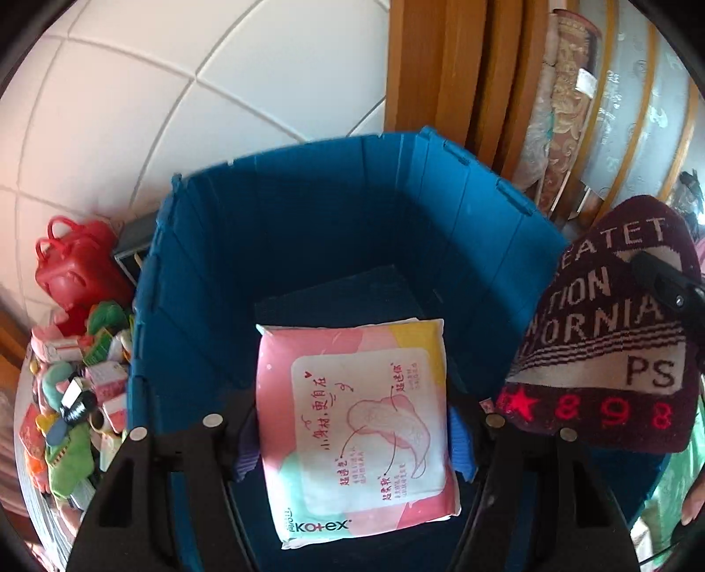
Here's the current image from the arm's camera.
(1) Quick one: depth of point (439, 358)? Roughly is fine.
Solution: Approximately 4 inches.
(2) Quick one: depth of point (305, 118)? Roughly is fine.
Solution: Approximately 21 inches.
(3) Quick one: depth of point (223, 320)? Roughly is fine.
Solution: Approximately 12 inches.
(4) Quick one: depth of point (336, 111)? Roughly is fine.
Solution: Approximately 22 inches.
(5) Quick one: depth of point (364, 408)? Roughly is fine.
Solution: Approximately 3 inches.
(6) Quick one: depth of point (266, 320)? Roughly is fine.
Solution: Approximately 19 inches.
